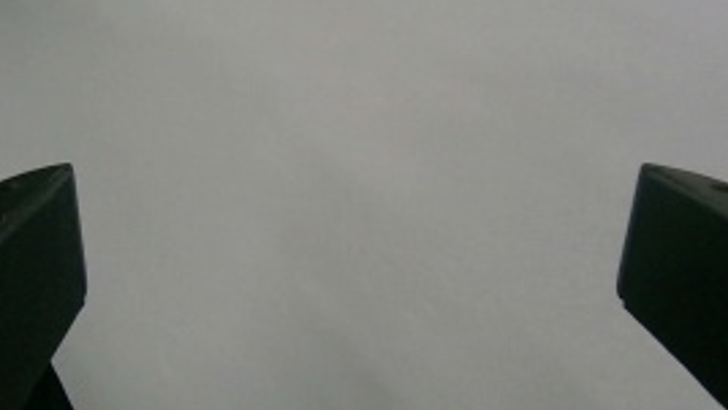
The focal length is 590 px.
From the camera's point of view, which is nearer: the point at (721, 343) or the point at (311, 128)? Reply in plain English.
Answer:
I'd say the point at (721, 343).
From the camera's point of view, which is nearer: the point at (191, 262) or the point at (465, 69)? Reply in plain English.
Answer:
I'd say the point at (191, 262).
From the camera's point of view, which is nearer: the point at (604, 237) or the point at (283, 28)? Reply in plain English.
Answer:
I'd say the point at (604, 237).
Could you estimate how far the point at (177, 224) is from the camera? A rough figure will do. Reply in plain English.
Answer:
I'd estimate 9 inches.
